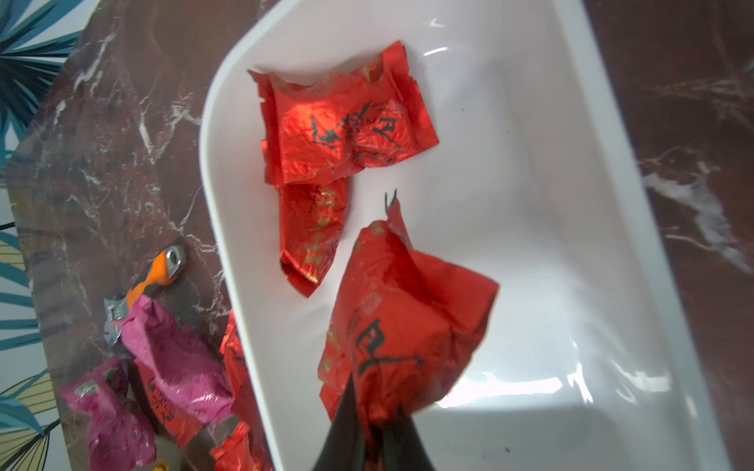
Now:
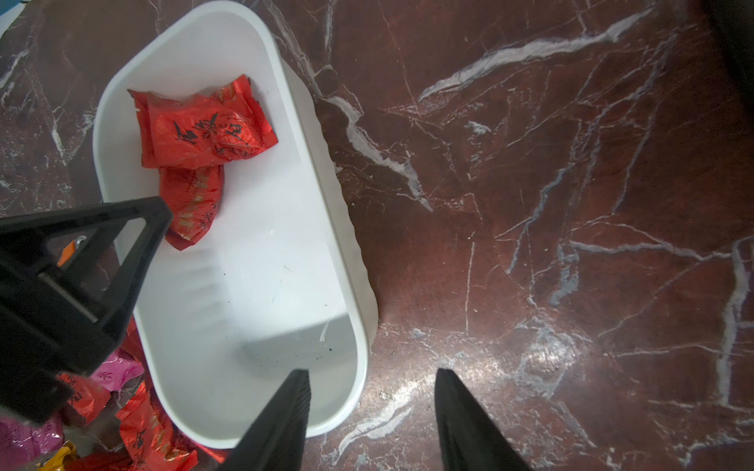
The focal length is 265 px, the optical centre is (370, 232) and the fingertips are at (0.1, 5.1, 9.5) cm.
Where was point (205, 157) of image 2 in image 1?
[342, 168]
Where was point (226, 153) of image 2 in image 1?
[362, 159]
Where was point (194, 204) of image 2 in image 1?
[320, 230]
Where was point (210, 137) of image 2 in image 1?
[351, 138]
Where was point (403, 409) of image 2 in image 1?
out of view
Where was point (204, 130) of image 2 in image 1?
[348, 129]
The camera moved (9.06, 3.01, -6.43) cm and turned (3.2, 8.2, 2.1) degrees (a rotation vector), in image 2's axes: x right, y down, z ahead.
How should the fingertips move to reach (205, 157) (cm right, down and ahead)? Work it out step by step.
In image 1: (342, 168)
Lens distortion: small
Without the rotation = (342, 168) rotated by (-3.2, -8.2, -2.1) degrees = (301, 184)
Disparity in x = 301 - 205 = 96 px
Pixels from centre = 301 - 370 = -69 px
Depth = (focal length · move right - pixels from centre · move ahead) / disparity = (265 · 9.06 - (-69) · (-6.43)) / 96 = (2400.9 - 443.67) / 96 = 1957.23 / 96 = 20.4 cm
Right of the camera ≈ -12.7 cm
Down from the camera ≈ -5.3 cm
From the fingertips = (right, down, depth) - fingertips = (-12.7, -5.3, 20.4) - (0.1, 5.1, 9.5) = (-12.8, -10.4, 10.9) cm
Would the fingertips close on that exact spot? no
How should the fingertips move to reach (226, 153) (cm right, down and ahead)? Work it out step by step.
In image 1: (362, 159)
Lens distortion: small
Without the rotation = (362, 159) rotated by (-3.2, -8.2, -2.1) degrees = (322, 175)
Disparity in x = 322 - 226 = 96 px
Pixels from centre = 322 - 370 = -48 px
Depth = (focal length · move right - pixels from centre · move ahead) / disparity = (265 · 9.06 - (-48) · (-6.43)) / 96 = (2400.9 - 308.64) / 96 = 2092.26 / 96 = 21.8 cm
Right of the camera ≈ -11.8 cm
Down from the camera ≈ -6.0 cm
From the fingertips = (right, down, depth) - fingertips = (-11.8, -6.0, 21.8) - (0.1, 5.1, 9.5) = (-11.9, -11.1, 12.3) cm
Would the fingertips close on that exact spot? no
